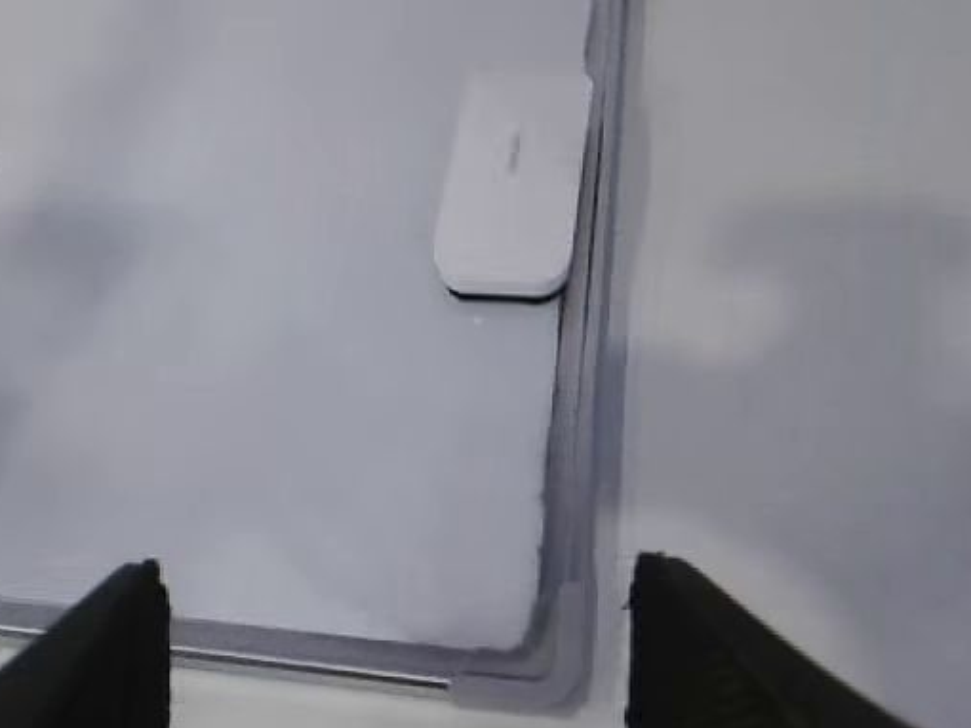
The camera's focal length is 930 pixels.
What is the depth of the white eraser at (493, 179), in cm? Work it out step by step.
Physical span ~ 6.0 cm
Edge pixels: (448, 174), (577, 190)
Span in the image = sqrt((577 - 448)**2 + (190 - 174)**2) = 130 px
Depth = focal length * physical span / span in the image = 930 * 6.0 / 130 = 42.9 cm
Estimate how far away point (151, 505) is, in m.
0.409
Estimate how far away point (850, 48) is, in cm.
48.6
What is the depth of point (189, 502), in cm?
40.7
